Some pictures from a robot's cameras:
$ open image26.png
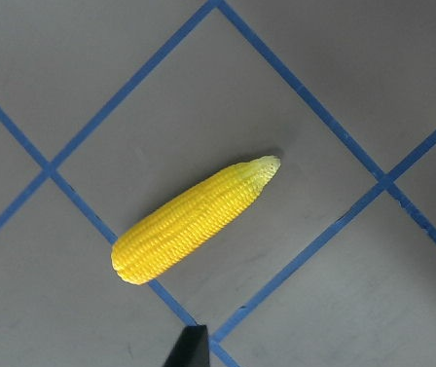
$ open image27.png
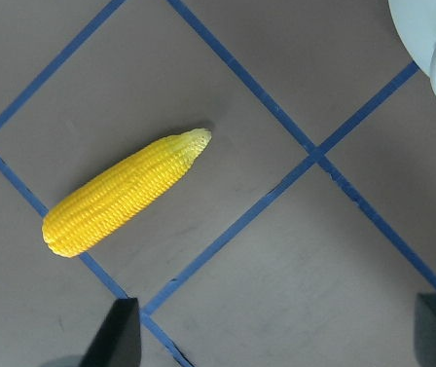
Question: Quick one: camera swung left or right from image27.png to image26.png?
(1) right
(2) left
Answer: 2

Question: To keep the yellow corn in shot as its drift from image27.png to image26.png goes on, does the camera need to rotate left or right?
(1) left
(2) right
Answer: 2

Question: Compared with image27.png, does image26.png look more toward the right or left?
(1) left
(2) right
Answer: 1

